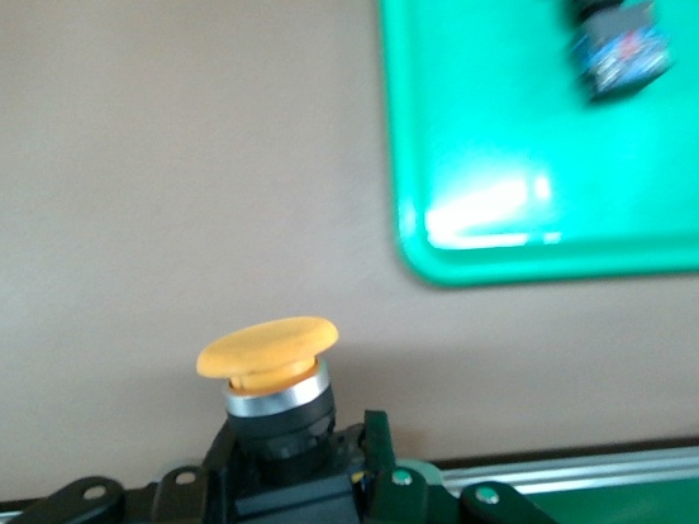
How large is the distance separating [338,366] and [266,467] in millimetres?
153

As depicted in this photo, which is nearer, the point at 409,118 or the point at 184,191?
the point at 409,118

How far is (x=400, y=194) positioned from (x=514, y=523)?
0.19 meters

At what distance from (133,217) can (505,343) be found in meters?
0.23

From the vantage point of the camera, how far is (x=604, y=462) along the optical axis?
21.4 centimetres

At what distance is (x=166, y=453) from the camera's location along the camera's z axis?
0.941 feet

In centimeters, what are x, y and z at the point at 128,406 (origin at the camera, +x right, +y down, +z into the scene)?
(-13.3, 8.7, 29.1)

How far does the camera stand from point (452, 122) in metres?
0.29

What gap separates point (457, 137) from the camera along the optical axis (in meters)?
0.29

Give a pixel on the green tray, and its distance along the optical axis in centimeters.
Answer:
(541, 147), 28.2 centimeters

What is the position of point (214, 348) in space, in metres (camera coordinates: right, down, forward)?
(-0.039, 0.025, 0.143)

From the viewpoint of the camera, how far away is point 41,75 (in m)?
0.31

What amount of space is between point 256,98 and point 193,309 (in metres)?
0.13

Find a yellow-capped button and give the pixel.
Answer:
[269, 351]

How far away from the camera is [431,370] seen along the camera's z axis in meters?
0.28

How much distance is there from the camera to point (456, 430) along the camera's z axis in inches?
10.82

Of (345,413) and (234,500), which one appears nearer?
(234,500)

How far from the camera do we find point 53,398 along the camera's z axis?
29.5 centimetres

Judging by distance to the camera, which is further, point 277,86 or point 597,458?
point 277,86
